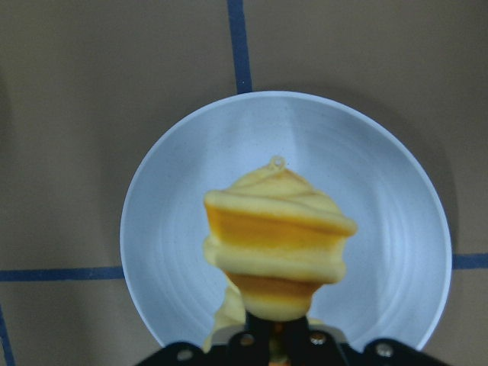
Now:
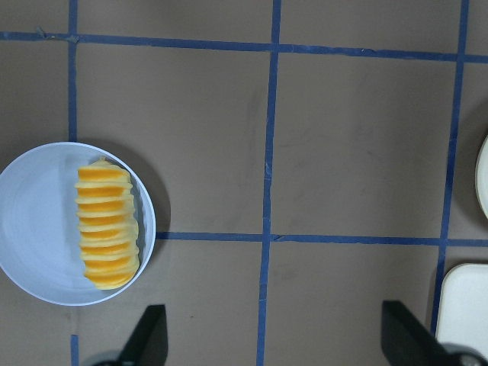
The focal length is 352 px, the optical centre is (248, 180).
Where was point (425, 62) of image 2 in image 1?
out of view
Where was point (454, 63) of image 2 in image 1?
out of view
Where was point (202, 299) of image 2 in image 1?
out of view
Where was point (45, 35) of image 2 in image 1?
out of view
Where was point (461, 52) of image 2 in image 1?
out of view
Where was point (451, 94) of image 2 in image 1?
out of view
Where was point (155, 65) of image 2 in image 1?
out of view
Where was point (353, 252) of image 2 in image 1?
out of view
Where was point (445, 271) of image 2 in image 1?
out of view
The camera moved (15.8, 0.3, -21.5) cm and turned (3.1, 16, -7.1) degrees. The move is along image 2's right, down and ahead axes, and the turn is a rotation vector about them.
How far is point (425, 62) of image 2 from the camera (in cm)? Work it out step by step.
In image 1: out of view, so can't triangulate
Depth by eye ≈ 44.4 cm
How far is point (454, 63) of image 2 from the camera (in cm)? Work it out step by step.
In image 1: out of view, so can't triangulate
Depth by eye ≈ 44.6 cm
